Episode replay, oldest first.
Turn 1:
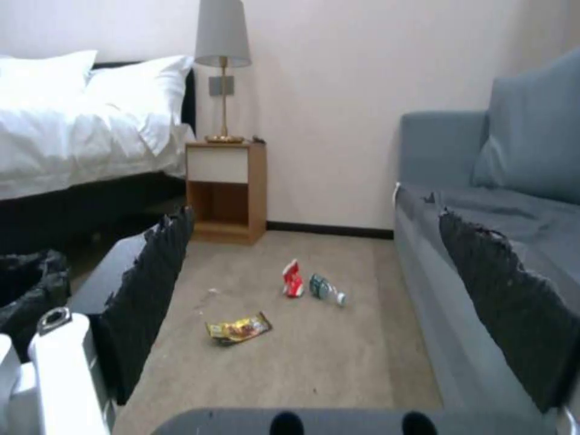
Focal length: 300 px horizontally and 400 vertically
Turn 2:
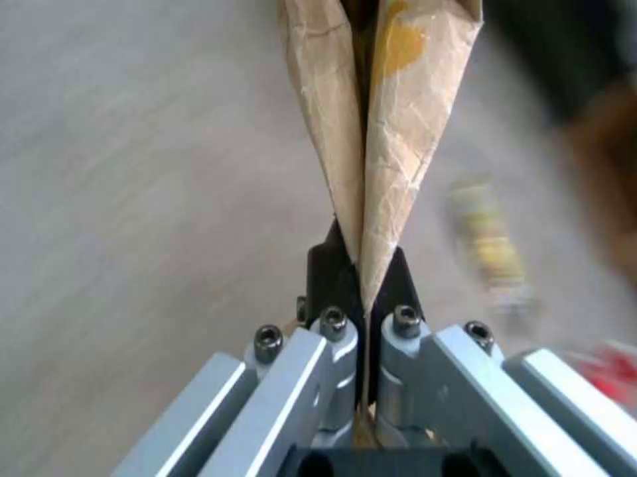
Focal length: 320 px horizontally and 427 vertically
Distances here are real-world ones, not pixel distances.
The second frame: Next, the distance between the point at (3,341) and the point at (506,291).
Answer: 59.1 cm
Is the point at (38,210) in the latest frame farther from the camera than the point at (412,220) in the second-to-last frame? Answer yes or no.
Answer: No
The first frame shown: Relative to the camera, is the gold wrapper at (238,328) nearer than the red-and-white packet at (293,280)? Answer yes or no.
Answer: Yes
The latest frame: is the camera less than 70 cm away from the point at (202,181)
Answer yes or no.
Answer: Yes
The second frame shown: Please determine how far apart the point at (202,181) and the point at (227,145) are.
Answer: 4.3 cm
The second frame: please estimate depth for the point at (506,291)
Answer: 52.2 cm
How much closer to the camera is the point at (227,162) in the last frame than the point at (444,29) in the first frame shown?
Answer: 132.1 cm
